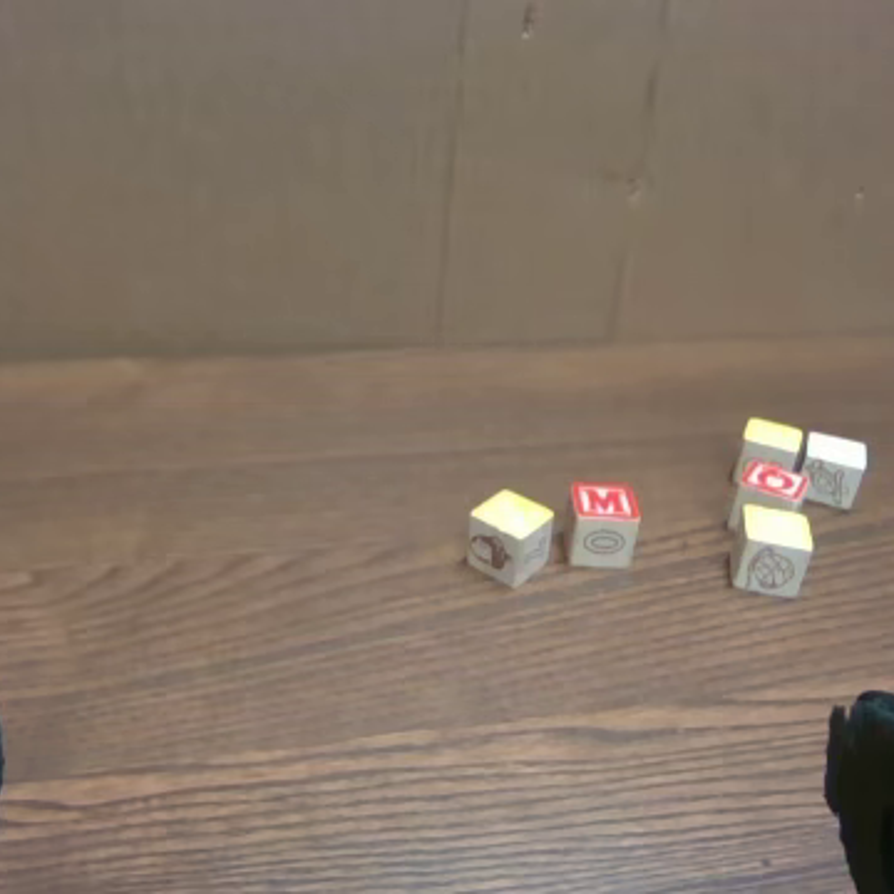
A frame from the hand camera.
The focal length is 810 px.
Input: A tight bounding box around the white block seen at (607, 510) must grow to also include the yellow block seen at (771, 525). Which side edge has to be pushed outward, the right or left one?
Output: Right
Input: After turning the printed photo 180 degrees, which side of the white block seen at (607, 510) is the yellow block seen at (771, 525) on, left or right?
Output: Left
